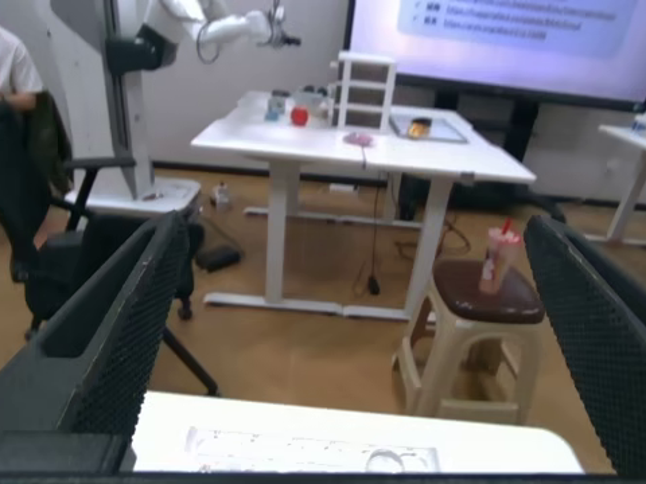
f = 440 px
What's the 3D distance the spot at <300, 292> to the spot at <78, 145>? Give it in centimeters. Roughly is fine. Around 118cm.
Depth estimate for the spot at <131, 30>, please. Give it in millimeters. Its depth is about 1868mm.
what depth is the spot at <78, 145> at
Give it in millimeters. I'd say 1921mm.
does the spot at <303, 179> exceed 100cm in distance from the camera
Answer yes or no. Yes.
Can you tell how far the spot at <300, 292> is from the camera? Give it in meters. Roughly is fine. Looks like 2.01m.
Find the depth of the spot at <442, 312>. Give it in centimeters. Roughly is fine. Roughly 127cm.
